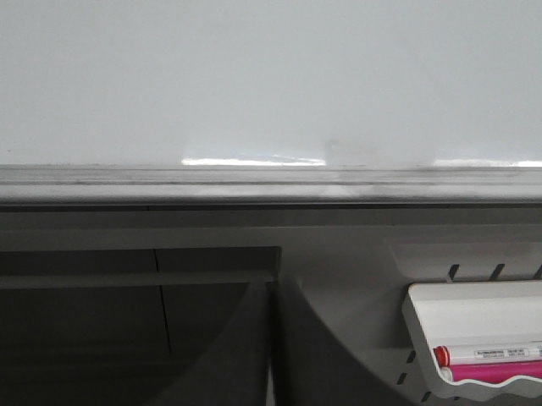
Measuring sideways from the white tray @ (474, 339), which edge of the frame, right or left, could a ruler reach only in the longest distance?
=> Left
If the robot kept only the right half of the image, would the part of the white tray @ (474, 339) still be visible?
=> Yes
